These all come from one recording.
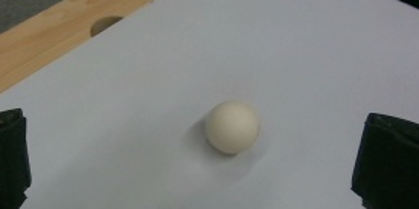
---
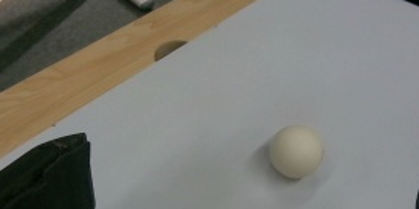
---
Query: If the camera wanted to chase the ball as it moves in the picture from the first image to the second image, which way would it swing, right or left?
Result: Right.
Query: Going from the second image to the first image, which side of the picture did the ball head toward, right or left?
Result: Left.
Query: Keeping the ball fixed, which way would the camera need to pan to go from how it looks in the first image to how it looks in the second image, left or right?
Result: Left.
